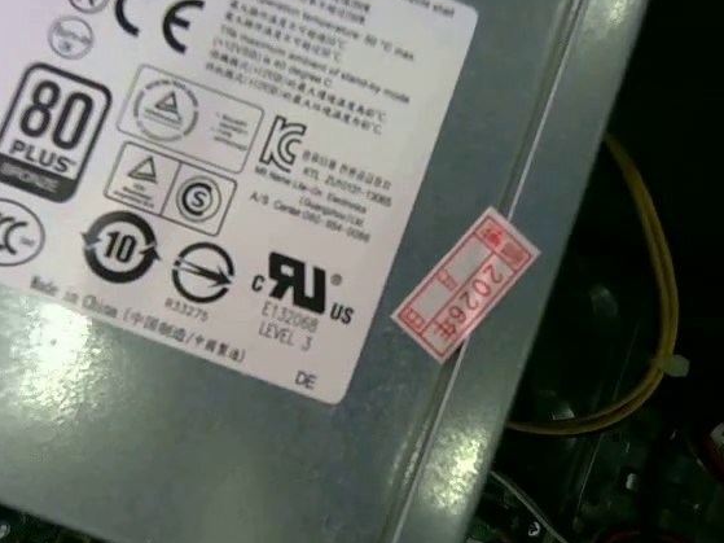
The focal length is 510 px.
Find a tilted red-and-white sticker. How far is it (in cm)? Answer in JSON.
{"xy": [466, 298], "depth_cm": 5.1}
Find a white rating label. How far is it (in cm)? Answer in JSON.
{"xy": [176, 180], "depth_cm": 5.0}
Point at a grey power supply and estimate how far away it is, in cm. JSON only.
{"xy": [306, 439], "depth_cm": 4.9}
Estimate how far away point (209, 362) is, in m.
0.049
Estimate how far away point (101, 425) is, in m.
0.048
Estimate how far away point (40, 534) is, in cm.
18.2
